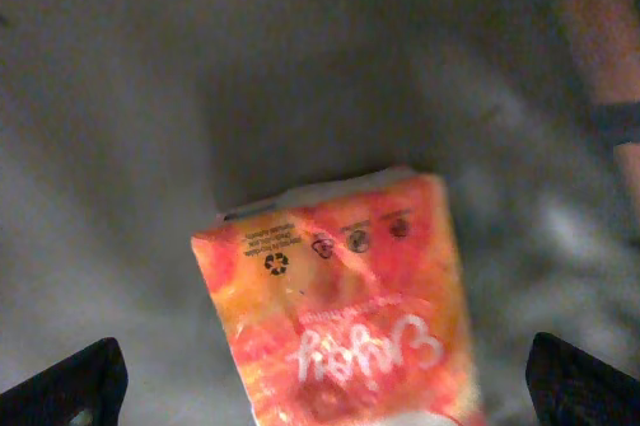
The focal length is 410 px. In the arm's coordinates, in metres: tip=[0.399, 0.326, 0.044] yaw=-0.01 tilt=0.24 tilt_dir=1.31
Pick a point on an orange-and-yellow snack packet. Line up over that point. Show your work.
Orange-and-yellow snack packet: at (344, 378)
Spot straight below the gripper: (326, 359)
Offset right in the picture ≈ 0.004 m
Offset up in the picture ≈ -0.003 m
Picture right, in the arm's axes = (cos(yaw), sin(yaw)) = (cos(-0.01), sin(-0.01)) = (1.000, -0.010)
Picture up, in the arm's axes = (-sin(yaw), cos(yaw)) = (0.010, 1.000)
Move = offset right * picture right + offset up * picture up = 0.004 * (1.000, -0.010) + (-0.003) * (0.010, 1.000) = (0.004, -0.003) m
New position = tip + move = (0.399, 0.326) + (0.004, -0.003) = (0.403, 0.323) m
Length of the move = sqrt(0.004^2 + (-0.003)^2) = 0.005 m
Lined up already (within 0.02 m)? 0.005 < 0.02, so yes
